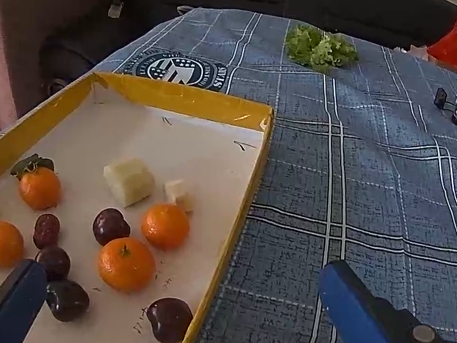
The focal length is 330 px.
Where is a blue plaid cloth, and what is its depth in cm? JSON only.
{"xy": [432, 210], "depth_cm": 27.2}
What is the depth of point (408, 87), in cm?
49.2
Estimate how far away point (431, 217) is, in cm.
26.3
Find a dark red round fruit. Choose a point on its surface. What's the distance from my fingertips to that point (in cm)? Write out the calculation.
Where the fingertips would meet: pixel (182, 252), depth ≈ 13.1 cm
Dark red round fruit: pixel (108, 227), depth ≈ 23.4 cm
Ahead = object depth - fingertip depth = 23.4 - 13.1 = 10.3 cm
Right of the fingertips ≈ -5.4 cm
Down from the fingertips ≈ 1.0 cm
Total distance = sqrt(ahead^2 + right^2 + down^2) = sqrt(10.3^2 + (-5.4)^2 + 1.0^2) = 11.7 cm
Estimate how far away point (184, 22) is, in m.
0.65
